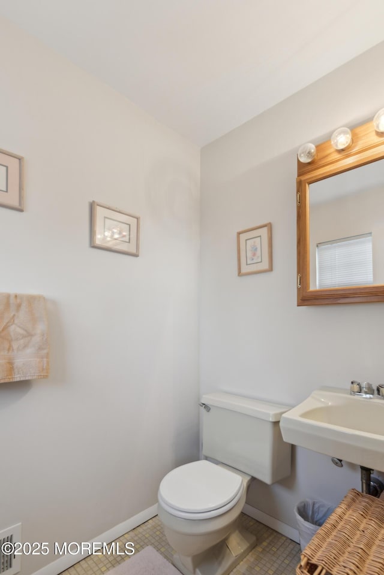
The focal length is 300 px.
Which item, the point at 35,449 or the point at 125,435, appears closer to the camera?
the point at 35,449

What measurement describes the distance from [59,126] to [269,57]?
112cm

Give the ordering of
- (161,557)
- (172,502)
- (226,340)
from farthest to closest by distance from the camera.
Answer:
(226,340), (161,557), (172,502)

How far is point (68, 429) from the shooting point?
4.82 ft

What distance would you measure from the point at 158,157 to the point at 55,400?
1578mm

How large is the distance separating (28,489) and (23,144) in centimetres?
155

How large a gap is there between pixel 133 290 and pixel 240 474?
1.18 metres

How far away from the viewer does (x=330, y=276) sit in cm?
149

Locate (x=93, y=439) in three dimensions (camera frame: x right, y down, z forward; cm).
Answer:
(-51, 79, 156)

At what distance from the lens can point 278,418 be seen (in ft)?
4.99

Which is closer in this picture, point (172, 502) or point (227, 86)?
point (172, 502)

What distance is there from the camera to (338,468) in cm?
142

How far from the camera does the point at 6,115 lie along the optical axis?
1.33 m

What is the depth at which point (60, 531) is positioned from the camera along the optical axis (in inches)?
55.4

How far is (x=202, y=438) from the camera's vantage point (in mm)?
1979

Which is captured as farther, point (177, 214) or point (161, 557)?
point (177, 214)

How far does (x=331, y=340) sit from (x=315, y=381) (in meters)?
0.23

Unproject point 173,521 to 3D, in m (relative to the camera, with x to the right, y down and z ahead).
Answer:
(-0.07, 0.96, 1.23)

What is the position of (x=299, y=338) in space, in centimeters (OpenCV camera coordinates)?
(58, 28, 163)

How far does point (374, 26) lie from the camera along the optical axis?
1.35 metres

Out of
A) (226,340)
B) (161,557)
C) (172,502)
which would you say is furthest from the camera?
(226,340)

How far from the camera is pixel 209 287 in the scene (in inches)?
85.0

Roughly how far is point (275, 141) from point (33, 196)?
4.59ft
